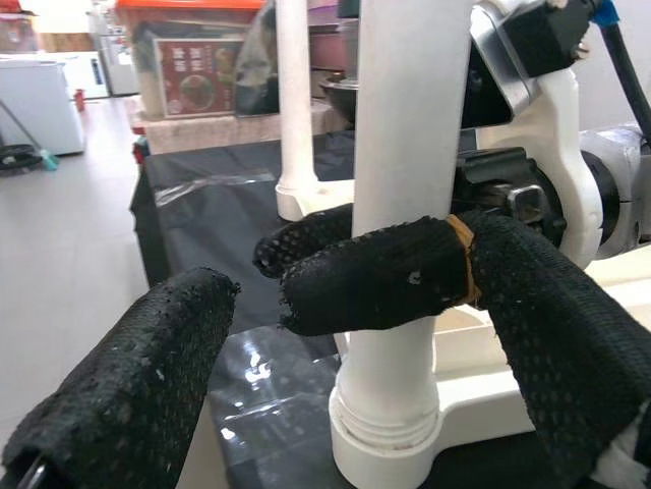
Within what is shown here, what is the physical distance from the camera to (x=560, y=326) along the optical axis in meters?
0.07

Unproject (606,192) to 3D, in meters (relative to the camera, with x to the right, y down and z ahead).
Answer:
(0.117, -0.021, 0.168)

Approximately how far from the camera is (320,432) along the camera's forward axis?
0.23 m

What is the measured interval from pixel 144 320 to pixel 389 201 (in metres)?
0.09

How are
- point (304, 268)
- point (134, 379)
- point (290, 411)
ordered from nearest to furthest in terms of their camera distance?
point (134, 379)
point (304, 268)
point (290, 411)

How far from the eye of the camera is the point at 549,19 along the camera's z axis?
0.427 ft

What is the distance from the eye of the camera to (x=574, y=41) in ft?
0.44

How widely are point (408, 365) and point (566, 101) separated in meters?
0.12

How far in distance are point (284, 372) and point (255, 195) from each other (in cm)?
33.1

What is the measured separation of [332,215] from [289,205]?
13.10 inches

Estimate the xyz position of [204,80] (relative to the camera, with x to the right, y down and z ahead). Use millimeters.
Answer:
(-312, -423, 1081)

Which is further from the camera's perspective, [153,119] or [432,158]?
[153,119]

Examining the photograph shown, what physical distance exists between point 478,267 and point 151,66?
1.15 metres

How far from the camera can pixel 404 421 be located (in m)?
0.19

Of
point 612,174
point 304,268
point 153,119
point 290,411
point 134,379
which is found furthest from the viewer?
point 153,119

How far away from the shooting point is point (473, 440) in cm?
22.1

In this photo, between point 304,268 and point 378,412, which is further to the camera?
point 378,412

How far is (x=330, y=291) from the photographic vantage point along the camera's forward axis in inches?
4.50

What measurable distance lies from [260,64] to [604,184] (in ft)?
3.54

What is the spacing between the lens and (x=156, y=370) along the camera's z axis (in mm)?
65

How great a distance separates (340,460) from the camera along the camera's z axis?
20.9 cm

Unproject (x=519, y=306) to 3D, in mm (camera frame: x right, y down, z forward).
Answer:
(36, 12, 76)

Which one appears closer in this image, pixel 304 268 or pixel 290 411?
pixel 304 268
